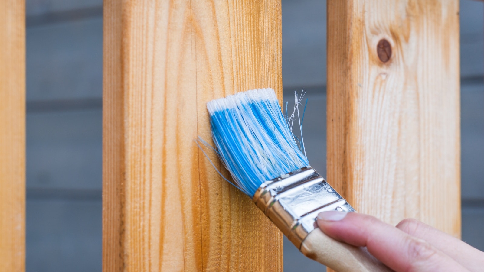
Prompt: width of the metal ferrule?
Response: 2.0 inches

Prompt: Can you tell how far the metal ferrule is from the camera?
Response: 13.2 inches

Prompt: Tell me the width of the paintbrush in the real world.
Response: 1.8 inches

